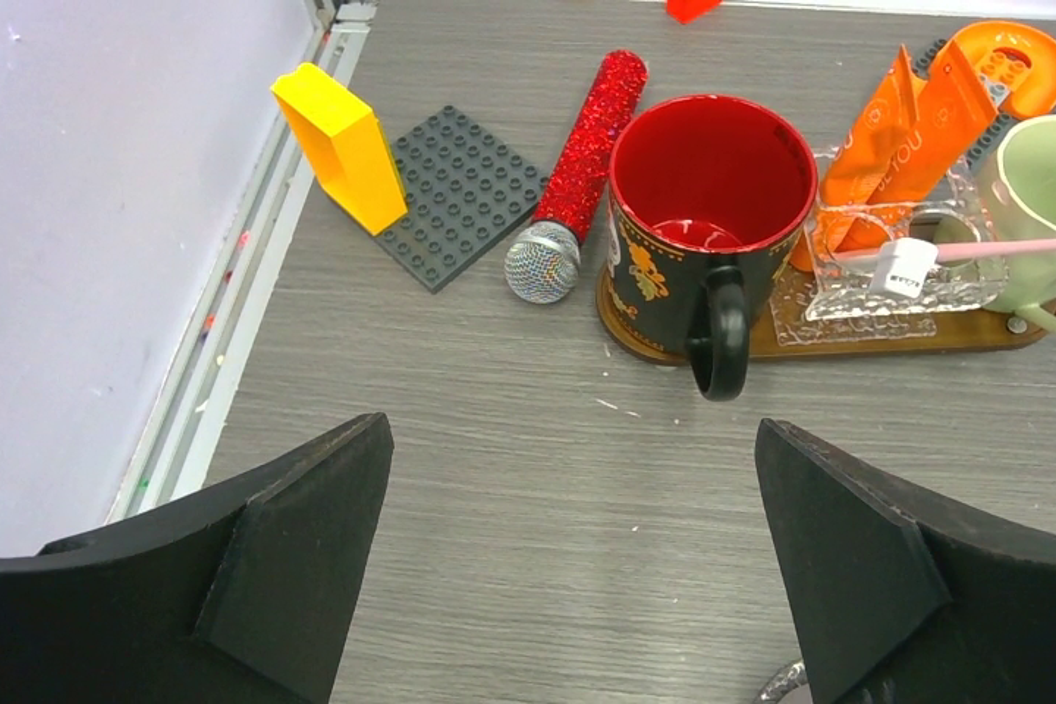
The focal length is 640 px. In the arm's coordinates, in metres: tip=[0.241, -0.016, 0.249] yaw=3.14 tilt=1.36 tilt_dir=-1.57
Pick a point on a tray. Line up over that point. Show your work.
Tray: at (899, 346)
Going straight down, the gripper lands at: (581, 585)
Offset right in the image ≈ 0.201 m
Offset up in the image ≈ 0.137 m
Image right, in the arm's axes = (cos(yaw), sin(yaw)) = (cos(3.14), sin(3.14)) = (-1.000, 0.002)
Image up, in the arm's axes = (-sin(yaw), cos(yaw)) = (-0.002, -1.000)
Move = offset right * image right + offset up * image up = 0.201 * (-1.000, 0.002) + 0.137 * (-0.002, -1.000) = (-0.201, -0.137) m
Goal = tip + move = (0.241, -0.016) + (-0.201, -0.137) = (0.040, -0.153) m
Length of the move = sqrt((-0.201)^2 + (-0.137)^2) = 0.243 m
Lined up before the move (within 0.02 m)? 0.243 >= 0.02, so no
